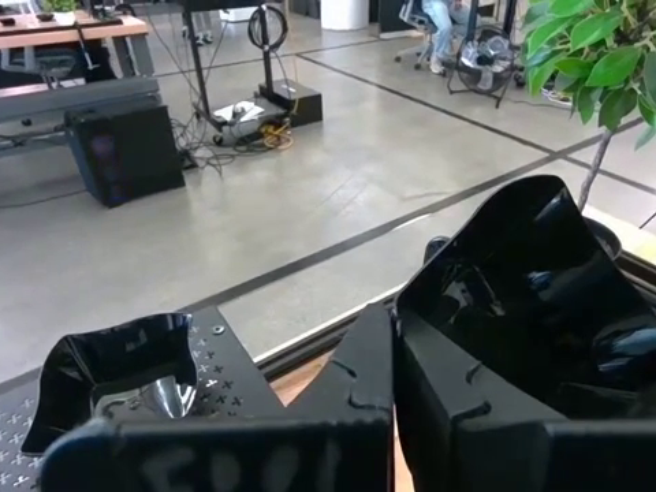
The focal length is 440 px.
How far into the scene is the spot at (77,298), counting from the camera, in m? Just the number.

1.910

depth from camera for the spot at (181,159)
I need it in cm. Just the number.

282.6

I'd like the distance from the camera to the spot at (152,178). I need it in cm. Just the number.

255.2

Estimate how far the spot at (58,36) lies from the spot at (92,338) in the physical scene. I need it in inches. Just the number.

101.2

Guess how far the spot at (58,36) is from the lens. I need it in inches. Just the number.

90.1

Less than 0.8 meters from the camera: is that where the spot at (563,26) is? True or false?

true

